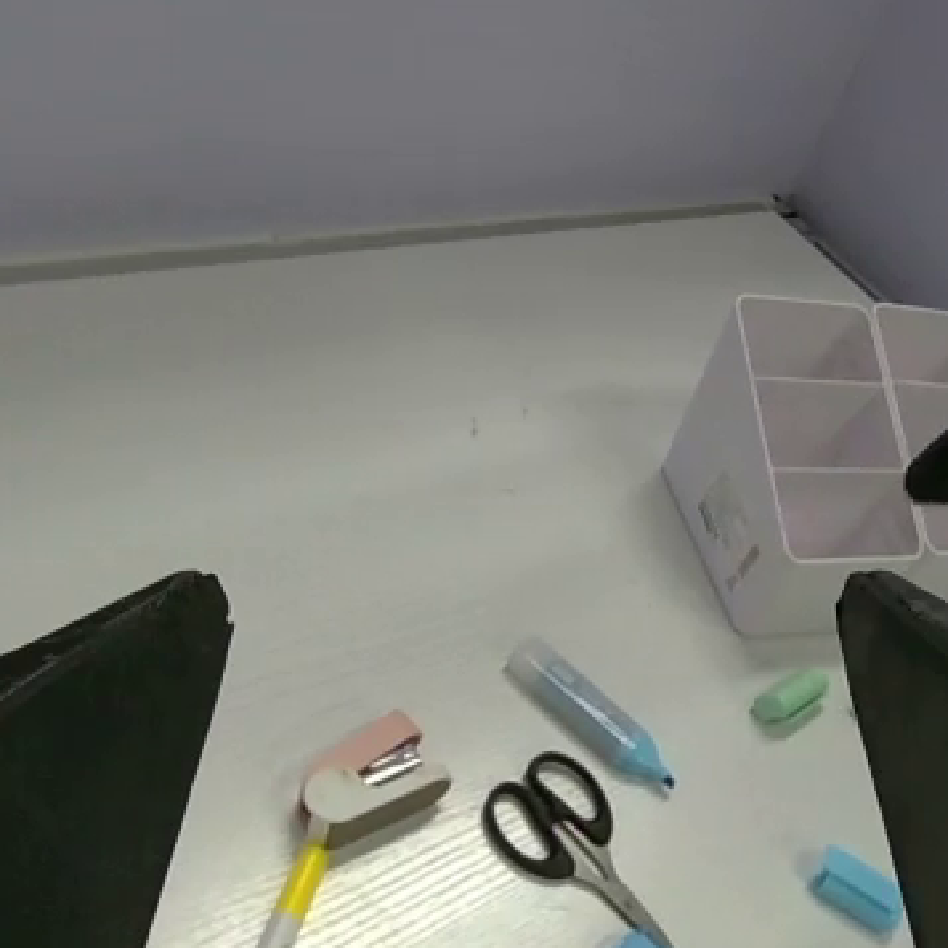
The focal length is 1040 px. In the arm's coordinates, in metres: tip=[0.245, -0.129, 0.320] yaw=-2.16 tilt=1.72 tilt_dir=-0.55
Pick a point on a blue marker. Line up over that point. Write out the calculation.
Blue marker: pixel (537, 667)
Where the gripper would land: below the picture
Offset right in the picture ~ 0.079 m
Offset up in the picture ~ 0.225 m
Picture right, in the arm's axes = (cos(yaw), sin(yaw)) = (cos(-2.16), sin(-2.16)) = (-0.556, -0.831)
Picture up, in the arm's axes = (-sin(yaw), cos(yaw)) = (0.831, -0.556)
Move = offset right * picture right + offset up * picture up = 0.079 * (-0.556, -0.831) + 0.225 * (0.831, -0.556) = (0.143, -0.191) m
Goal = tip + move = (0.245, -0.129) + (0.143, -0.191) = (0.388, -0.320) m
Distance to move = sqrt(0.143**2 + (-0.191)**2) = 0.239 m
Lined up before moving (within 0.02 m)? 0.239 >= 0.02, so no
